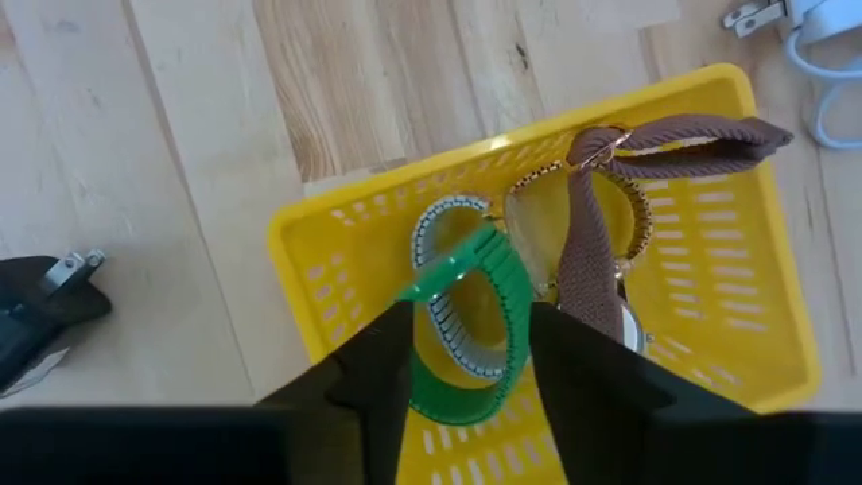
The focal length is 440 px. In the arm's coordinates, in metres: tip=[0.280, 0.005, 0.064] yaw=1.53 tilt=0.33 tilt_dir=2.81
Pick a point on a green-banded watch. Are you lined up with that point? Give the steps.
Green-banded watch: pixel (472, 330)
Going straight down, the gripper lands at: (443, 285)
Error right in the image ≈ 0.013 m
Error up in the image ≈ -0.020 m
Image right, in the arm's axes = (cos(yaw), sin(yaw)) = (cos(1.53), sin(1.53)) = (0.041, 0.999)
Image up, in the arm's axes = (-sin(yaw), cos(yaw)) = (-0.999, 0.041)
Move = error right * image right + error up * image up = 0.013 * (0.041, 0.999) + (-0.020) * (-0.999, 0.041) = (0.021, 0.012) m
Target = tip + move = (0.280, 0.005) + (0.021, 0.012) = (0.301, 0.017) m
Distance to move = sqrt(0.021^2 + 0.012^2) = 0.024 m
Lined up (within 0.02 m)? 0.024 >= 0.02, so no
